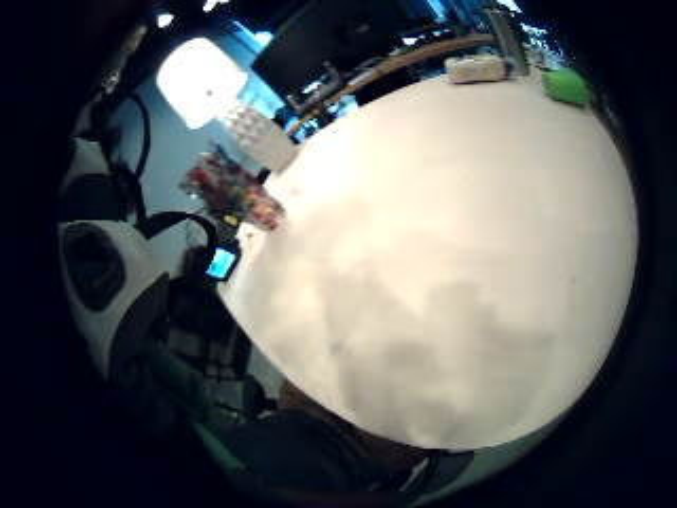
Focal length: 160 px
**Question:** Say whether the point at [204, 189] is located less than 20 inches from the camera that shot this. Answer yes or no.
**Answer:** Yes

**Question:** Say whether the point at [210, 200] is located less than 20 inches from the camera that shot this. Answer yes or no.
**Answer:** Yes

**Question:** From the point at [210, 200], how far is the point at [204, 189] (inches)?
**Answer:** 1.1

